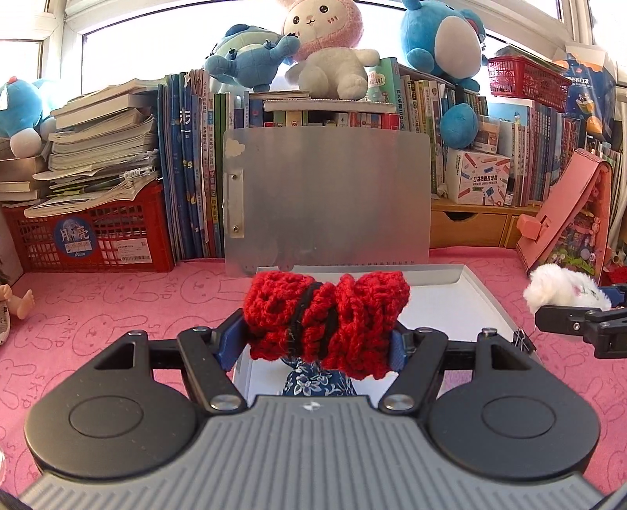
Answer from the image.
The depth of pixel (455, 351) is 91 millimeters.
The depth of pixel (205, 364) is 76 millimeters.
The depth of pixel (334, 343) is 115 millimeters.
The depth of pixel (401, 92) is 418 millimeters.
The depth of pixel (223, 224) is 407 millimeters.
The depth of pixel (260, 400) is 60 millimeters.
